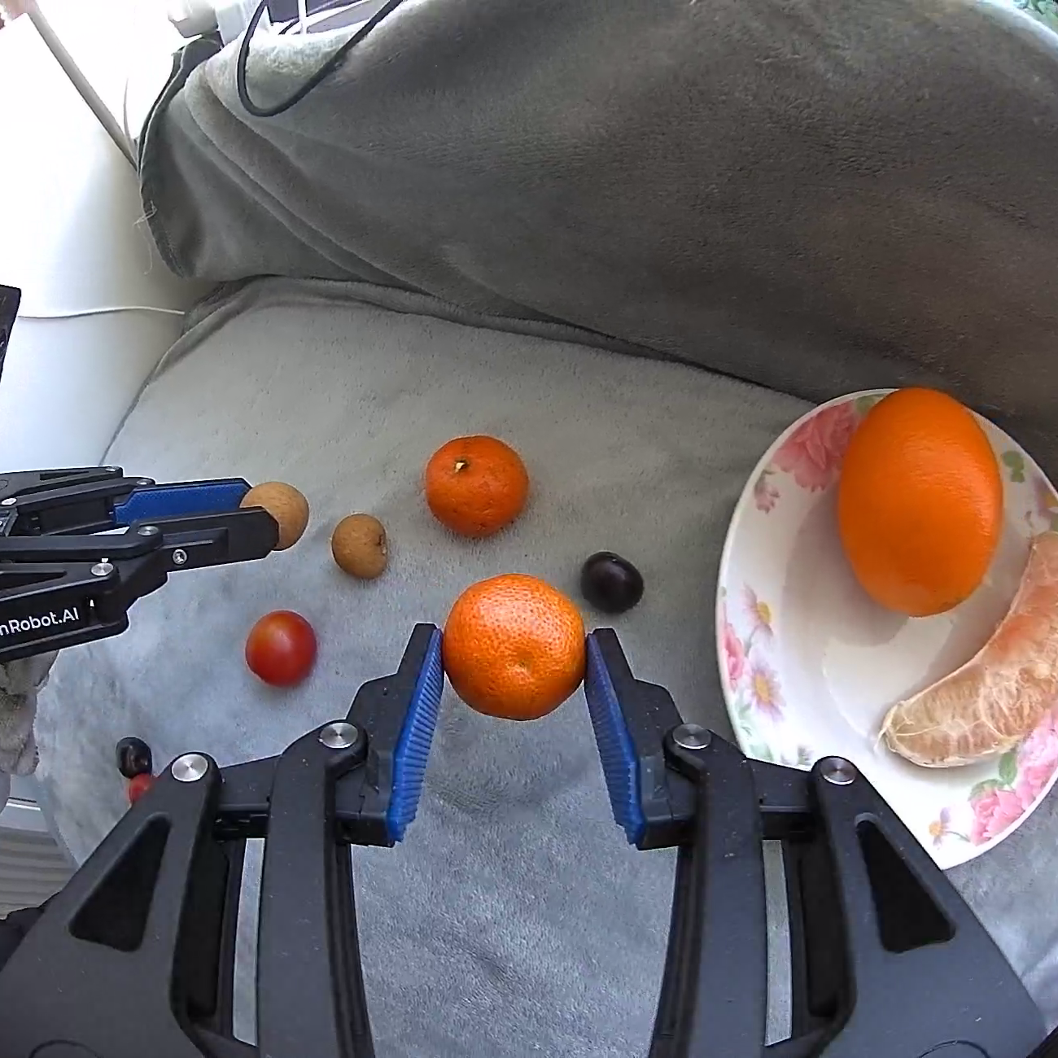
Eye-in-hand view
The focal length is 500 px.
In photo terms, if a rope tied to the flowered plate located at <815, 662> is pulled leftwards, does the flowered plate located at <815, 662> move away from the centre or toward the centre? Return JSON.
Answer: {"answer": "toward the centre"}
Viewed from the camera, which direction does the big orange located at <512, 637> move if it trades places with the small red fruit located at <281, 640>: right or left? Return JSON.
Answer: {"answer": "left"}
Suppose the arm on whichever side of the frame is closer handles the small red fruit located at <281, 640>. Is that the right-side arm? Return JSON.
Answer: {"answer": "no"}
